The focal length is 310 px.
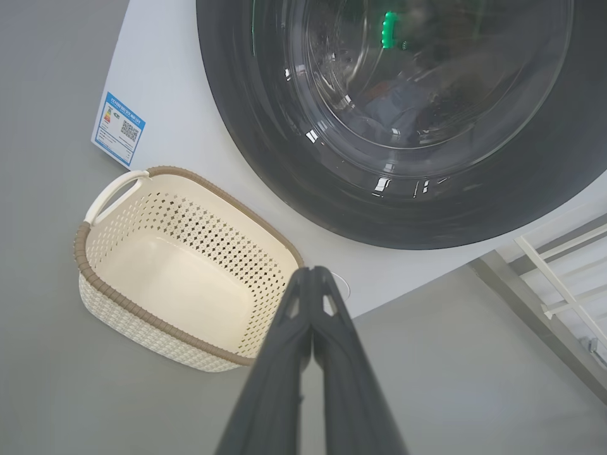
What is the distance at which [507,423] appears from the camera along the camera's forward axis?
88.9 centimetres

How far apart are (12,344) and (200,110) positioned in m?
0.352

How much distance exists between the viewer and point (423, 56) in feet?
1.119

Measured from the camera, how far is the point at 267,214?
1.657 feet

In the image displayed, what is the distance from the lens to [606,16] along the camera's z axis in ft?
0.763

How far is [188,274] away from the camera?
1.717 feet

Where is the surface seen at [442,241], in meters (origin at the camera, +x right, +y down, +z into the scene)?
(0.183, 0.018, 0.394)

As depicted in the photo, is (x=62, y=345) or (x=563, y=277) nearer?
(x=62, y=345)

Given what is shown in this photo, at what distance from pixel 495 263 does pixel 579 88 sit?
4.392 ft

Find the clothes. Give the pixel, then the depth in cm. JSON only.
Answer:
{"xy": [397, 108], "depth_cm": 38.5}

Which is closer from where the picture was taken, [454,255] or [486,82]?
[486,82]

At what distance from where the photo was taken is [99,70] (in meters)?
0.589

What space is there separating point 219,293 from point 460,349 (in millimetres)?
806

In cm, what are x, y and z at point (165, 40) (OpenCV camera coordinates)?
(-16.7, -22.6, 36.8)

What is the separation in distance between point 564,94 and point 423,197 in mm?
176

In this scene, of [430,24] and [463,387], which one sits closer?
[430,24]

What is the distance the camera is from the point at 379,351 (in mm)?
709

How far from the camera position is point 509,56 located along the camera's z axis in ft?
0.979
